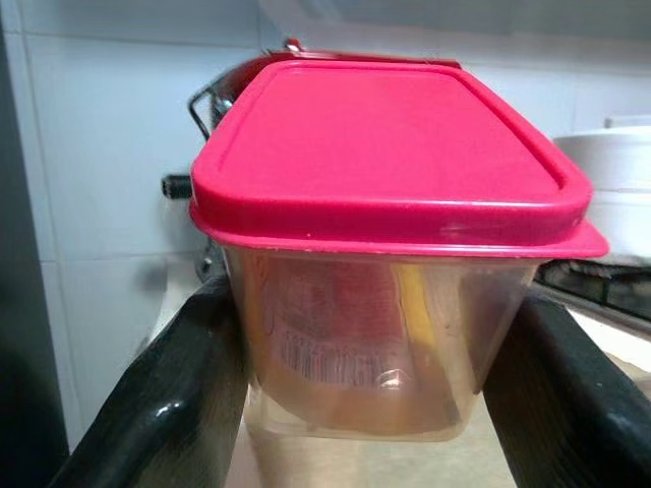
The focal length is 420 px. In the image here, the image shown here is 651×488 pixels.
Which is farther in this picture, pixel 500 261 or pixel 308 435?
pixel 308 435

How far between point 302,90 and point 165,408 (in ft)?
0.252

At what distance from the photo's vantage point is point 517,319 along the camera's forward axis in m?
0.074

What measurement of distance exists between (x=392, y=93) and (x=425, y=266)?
0.056 meters

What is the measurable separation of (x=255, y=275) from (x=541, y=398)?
0.049 meters

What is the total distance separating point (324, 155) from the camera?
69mm

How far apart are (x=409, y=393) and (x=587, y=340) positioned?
1.36 inches

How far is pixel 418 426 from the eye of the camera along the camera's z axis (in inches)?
3.56

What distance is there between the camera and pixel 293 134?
0.077m

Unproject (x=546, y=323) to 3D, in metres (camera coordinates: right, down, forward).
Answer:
(0.036, 0.013, 0.069)

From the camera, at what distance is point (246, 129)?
79mm

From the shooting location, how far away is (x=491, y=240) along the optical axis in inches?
2.27

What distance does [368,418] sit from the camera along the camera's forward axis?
9.0 cm

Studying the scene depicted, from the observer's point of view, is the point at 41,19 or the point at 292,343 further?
the point at 41,19

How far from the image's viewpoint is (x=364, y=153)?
7.0cm

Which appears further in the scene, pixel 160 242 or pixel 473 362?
pixel 160 242

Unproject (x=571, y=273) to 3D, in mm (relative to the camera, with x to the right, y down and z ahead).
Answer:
(331, 42, 566)

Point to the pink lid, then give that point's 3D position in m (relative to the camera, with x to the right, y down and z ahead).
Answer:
(392, 153), at (0.011, -0.015, 0.070)
